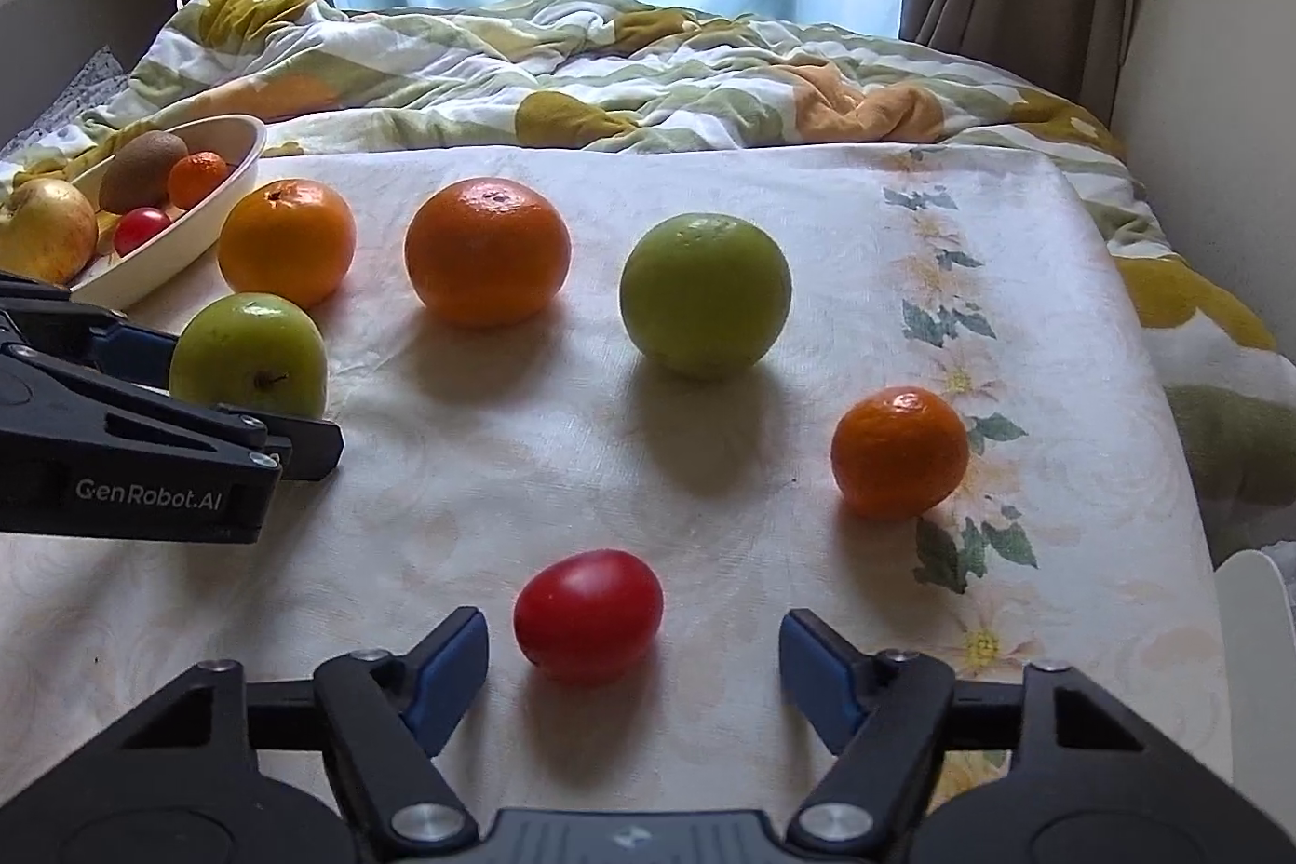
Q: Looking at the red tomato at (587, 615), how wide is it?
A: 1.3 inches
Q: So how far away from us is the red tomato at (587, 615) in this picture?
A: 5.6 inches
